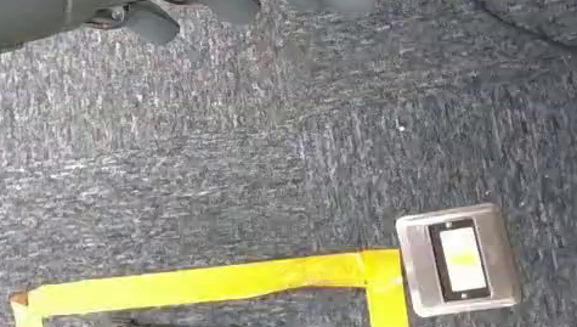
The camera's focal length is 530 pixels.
The spot at (419, 124) — depth?
[a] 1418 mm [b] 660 mm [c] 307 mm

[b]

I want to know how far the spot at (299, 153) is from the camera.
[a] 2713 mm [b] 1357 mm [c] 679 mm

[c]

How far from the camera would you say the spot at (481, 9) is?
[a] 409 mm [b] 655 mm

[b]

How far does the spot at (50, 298) sit from the spot at (377, 235)?
[a] 733 mm [b] 461 mm

[b]

The spot at (369, 208) from the spot at (419, 124), distance?
[a] 32 mm [b] 61 mm [c] 118 mm [d] 227 mm

[c]

